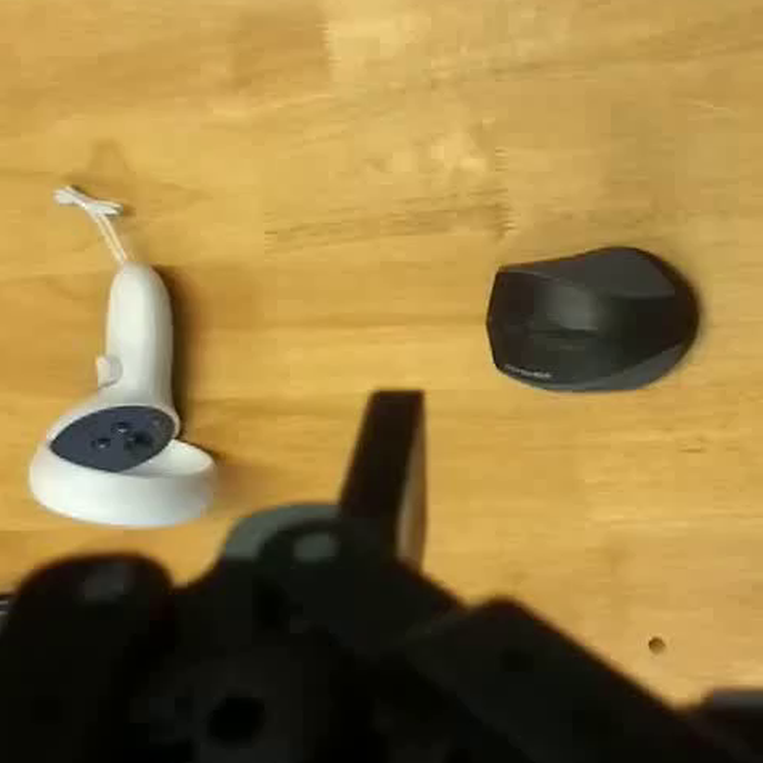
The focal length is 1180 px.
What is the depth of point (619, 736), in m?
0.084
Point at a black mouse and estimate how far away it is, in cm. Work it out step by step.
Location: (597, 310)
Edge pixels: (488, 318), (698, 318)
Size in pixels = 698 - 488 = 210 px
True size ≈ 10.2 cm
Depth = focal length · true size / size in pixels = 1180 · 10.2 / 210 = 57.3 cm
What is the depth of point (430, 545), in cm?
64.1
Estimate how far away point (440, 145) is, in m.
0.587
